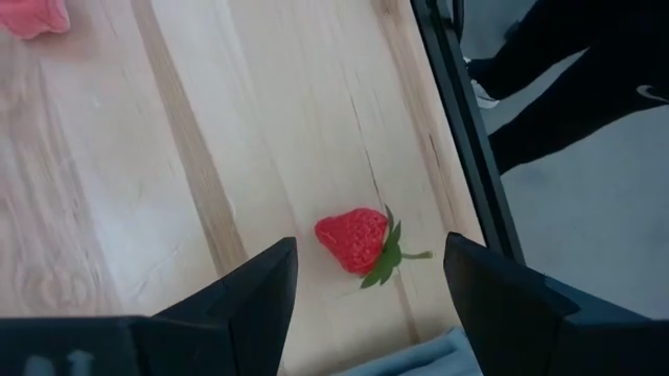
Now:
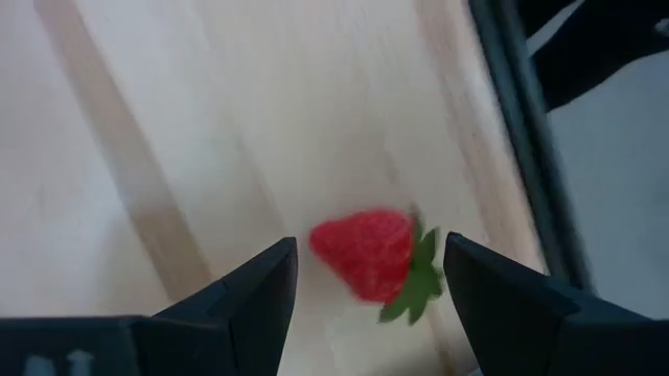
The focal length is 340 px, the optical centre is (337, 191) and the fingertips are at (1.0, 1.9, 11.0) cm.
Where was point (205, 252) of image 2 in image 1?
[242, 237]
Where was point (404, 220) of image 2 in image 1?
[381, 216]
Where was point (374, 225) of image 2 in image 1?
[360, 219]
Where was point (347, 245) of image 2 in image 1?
[341, 235]
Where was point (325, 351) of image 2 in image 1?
[323, 318]
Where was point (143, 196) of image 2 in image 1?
[205, 192]
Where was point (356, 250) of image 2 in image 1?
[346, 236]
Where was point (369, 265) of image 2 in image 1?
[354, 246]
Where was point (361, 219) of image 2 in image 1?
[351, 216]
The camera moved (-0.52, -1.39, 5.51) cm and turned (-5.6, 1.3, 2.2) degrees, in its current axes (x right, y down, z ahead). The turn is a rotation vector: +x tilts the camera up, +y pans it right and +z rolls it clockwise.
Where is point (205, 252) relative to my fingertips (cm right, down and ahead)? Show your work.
Same point in image 1: (242, 237)
Lens distortion: small
Without the rotation = (242, 237) rotated by (5.6, -1.3, -2.2) degrees = (236, 207)
Shift in y = 207 - 252 = -45 px
Pixels from centre = 207 - 191 = 16 px
Depth = (focal length · move down - pixels from centre · move ahead) / shift = (340 · (-1.39) - 16 · 5.51) / (-45) = (-472.6 - 88.16) / (-45) = -560.76 / (-45) = 12.5 cm
Right of the camera = (x - centre x) · depth / focal length = (205 - 337) · 12.5 / 340 = -4.9 cm
Down from the camera = (y - centre y) · depth / focal length = (252 - 191) · 12.5 / 340 = 2.2 cm
Offset = (right, down, depth) - fingertips = (-4.9, 2.2, 12.5) - (1.0, 1.9, 11.0) = (-5.9, 0.3, 1.5) cm
Would closing now pinch that exact spot? no
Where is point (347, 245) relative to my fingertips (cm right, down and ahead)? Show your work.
Same point in image 1: (341, 235)
Lens distortion: small
Without the rotation = (341, 235) rotated by (5.6, -1.3, -2.2) degrees = (334, 201)
Shift in y = 201 - 245 = -44 px
Pixels from centre = 201 - 191 = 10 px
Depth = (focal length · move down - pixels from centre · move ahead) / shift = (340 · (-1.39) - 10 · 5.51) / (-44) = (-472.6 - 55.1) / (-44) = -527.7 / (-44) = 12.0 cm
Right of the camera = (x - centre x) · depth / focal length = (347 - 337) · 12.0 / 340 = 0.4 cm
Down from the camera = (y - centre y) · depth / focal length = (245 - 191) · 12.0 / 340 = 1.9 cm
Offset = (right, down, depth) - fingertips = (0.4, 1.9, 12.0) - (1.0, 1.9, 11.0) = (-0.6, 0.0, 1.0) cm
Would closing now pinch that exact spot? maybe
